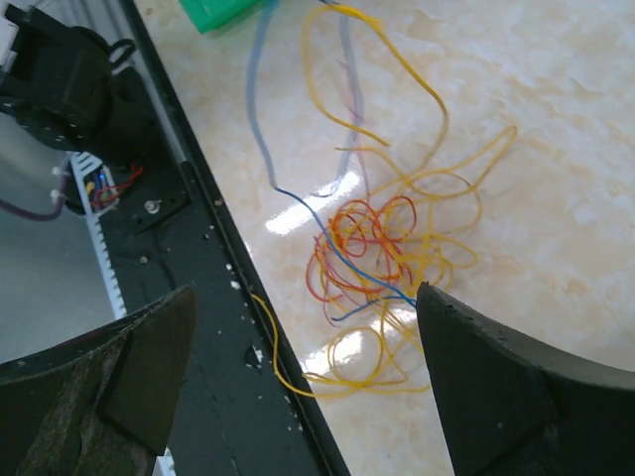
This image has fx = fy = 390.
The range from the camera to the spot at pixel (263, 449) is 30 centimetres.
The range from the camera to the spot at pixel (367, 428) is 29 centimetres.
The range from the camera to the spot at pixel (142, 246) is 38 centimetres.
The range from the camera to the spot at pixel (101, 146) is 36 centimetres.
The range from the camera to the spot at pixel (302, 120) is 37 centimetres.
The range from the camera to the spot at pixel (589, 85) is 30 centimetres.
